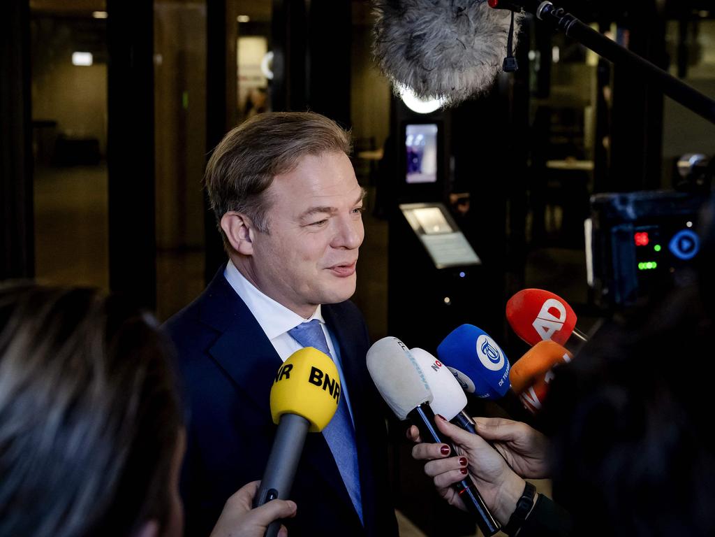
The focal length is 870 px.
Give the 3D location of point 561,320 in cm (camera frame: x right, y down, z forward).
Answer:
(40, 10, 171)

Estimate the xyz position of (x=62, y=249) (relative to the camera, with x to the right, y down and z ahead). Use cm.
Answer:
(-154, -10, 451)

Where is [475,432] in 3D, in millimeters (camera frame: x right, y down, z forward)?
(214, 298, 1576)

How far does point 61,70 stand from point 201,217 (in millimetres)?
1172

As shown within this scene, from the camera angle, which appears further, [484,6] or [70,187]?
[70,187]

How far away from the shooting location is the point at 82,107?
439cm

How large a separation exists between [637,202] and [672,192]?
0.52ft

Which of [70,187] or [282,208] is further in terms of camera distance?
[70,187]

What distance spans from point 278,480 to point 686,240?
1193 mm

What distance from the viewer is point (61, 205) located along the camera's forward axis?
441 centimetres

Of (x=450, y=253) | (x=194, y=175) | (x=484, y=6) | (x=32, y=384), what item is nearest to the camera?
(x=32, y=384)

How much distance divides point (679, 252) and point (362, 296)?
12.7 feet

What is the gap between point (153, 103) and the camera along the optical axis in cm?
452

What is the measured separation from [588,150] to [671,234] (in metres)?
4.97

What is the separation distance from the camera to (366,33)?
5336mm

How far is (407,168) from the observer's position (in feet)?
14.7

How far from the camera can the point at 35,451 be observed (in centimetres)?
70

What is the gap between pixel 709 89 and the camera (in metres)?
6.44

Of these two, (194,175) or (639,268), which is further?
(194,175)

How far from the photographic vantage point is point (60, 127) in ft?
14.3

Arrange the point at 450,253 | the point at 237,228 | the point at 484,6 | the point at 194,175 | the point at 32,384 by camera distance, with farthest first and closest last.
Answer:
the point at 194,175 → the point at 450,253 → the point at 237,228 → the point at 484,6 → the point at 32,384

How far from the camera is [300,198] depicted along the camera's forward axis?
1688 mm

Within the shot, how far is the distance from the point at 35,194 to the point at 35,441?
154 inches
